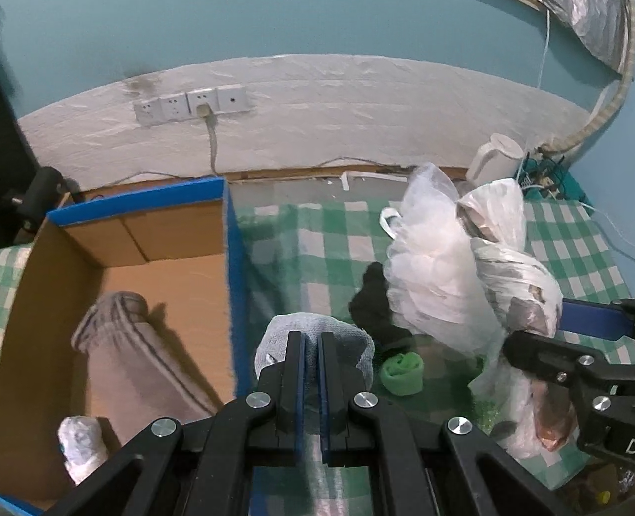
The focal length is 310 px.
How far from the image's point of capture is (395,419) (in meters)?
0.069

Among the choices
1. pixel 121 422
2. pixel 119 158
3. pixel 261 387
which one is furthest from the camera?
pixel 119 158

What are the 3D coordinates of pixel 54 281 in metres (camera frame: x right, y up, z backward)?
(-0.289, -0.025, -0.244)

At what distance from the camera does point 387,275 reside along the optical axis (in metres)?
0.273

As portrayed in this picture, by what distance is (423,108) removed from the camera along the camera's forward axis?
0.798 meters

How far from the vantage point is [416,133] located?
0.875 m

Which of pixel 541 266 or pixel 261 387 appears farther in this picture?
pixel 541 266

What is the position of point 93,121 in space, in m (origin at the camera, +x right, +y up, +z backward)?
(-0.679, 0.421, -0.678)

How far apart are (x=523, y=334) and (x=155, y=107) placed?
0.928 m

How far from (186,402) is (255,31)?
76.5 cm

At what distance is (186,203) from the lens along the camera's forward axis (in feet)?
0.895

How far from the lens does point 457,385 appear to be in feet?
0.882

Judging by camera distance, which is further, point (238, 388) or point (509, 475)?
point (238, 388)

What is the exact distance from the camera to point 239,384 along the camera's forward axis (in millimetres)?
170

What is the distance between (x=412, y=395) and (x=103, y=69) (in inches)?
38.65

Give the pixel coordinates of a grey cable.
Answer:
(213,149)

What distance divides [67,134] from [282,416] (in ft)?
3.598

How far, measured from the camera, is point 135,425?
0.189 m

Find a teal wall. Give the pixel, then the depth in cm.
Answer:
(170, 15), 49.8 cm
